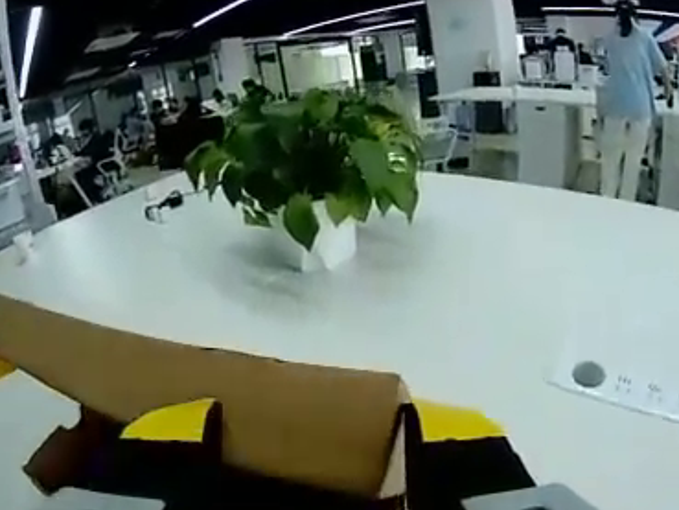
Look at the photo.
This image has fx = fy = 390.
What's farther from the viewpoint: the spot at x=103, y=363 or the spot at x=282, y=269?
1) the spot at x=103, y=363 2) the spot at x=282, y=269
2)
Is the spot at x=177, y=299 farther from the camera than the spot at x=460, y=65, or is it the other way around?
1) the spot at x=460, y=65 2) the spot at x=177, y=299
1)
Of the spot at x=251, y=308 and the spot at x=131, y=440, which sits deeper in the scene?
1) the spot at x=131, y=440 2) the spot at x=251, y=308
2)
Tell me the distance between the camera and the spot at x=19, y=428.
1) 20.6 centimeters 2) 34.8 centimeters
2)
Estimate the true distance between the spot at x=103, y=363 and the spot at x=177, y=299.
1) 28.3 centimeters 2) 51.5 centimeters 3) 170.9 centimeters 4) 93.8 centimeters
2)
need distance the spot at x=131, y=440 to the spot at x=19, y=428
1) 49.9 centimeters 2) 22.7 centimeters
1)
